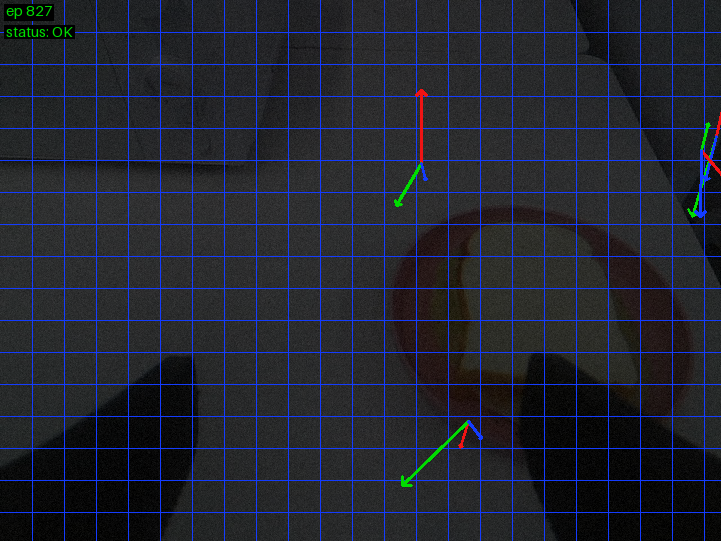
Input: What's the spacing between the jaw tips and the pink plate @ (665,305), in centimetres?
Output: 36.0cm
